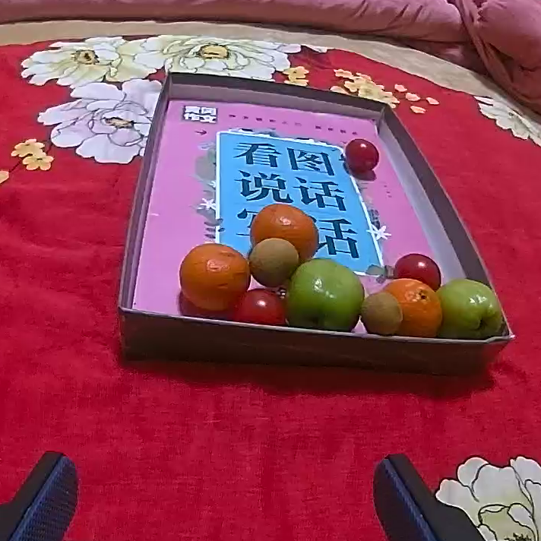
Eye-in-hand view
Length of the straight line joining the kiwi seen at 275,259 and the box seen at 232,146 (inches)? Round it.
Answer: 7 inches
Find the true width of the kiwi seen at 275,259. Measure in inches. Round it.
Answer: 1 inch
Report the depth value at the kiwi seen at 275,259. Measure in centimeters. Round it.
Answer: 25 centimeters
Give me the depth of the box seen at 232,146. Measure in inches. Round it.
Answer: 15 inches
